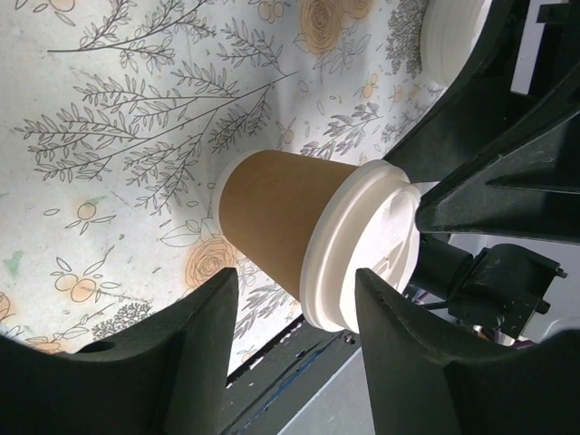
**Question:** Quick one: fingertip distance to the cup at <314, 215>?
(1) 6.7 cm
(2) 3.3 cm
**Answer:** 2

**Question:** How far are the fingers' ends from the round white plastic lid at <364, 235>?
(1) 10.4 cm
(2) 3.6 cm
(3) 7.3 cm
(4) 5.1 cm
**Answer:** 2

